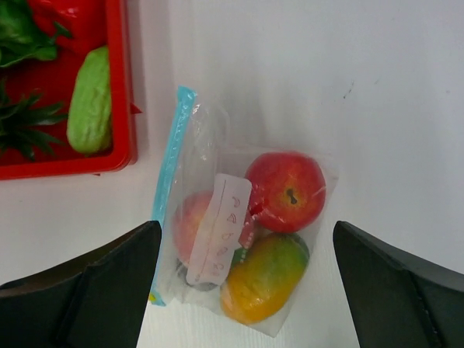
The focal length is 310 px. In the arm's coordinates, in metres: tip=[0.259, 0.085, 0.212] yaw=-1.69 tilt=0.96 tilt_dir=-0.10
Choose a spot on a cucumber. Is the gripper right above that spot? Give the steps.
Cucumber: pixel (88, 124)
Going straight down, the gripper lands at: (250, 224)
Offset right in the image ≈ -0.166 m
Offset up in the image ≈ 0.101 m
Image right, in the arm's axes = (cos(yaw), sin(yaw)) = (cos(-1.69), sin(-1.69)) = (-0.119, -0.993)
Image up, in the arm's axes = (-sin(yaw), cos(yaw)) = (0.993, -0.119)
Move = offset right * image right + offset up * image up = -0.166 * (-0.119, -0.993) + 0.101 * (0.993, -0.119) = (0.120, 0.153) m
Goal = tip + move = (0.259, 0.085) + (0.120, 0.153) = (0.379, 0.238) m
Distance to move = sqrt(0.120^2 + 0.153^2) = 0.194 m
Lined up (within 0.02 m)? 0.194 >= 0.02, so no
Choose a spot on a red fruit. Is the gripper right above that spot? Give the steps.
Red fruit: pixel (288, 184)
Going straight down, the gripper lands at: (250, 224)
Offset right in the image ≈ 0.033 m
Offset up in the image ≈ 0.034 m
Image right, in the arm's axes = (cos(yaw), sin(yaw)) = (cos(-1.69), sin(-1.69)) = (-0.119, -0.993)
Image up, in the arm's axes = (-sin(yaw), cos(yaw)) = (0.993, -0.119)
Move = offset right * image right + offset up * image up = 0.033 * (-0.119, -0.993) + 0.034 * (0.993, -0.119) = (0.030, -0.037) m
Goal = tip + move = (0.259, 0.085) + (0.030, -0.037) = (0.289, 0.048) m
Distance to move = sqrt(0.030^2 + (-0.037)^2) = 0.048 m
Lined up (within 0.02 m)? 0.048 >= 0.02, so no
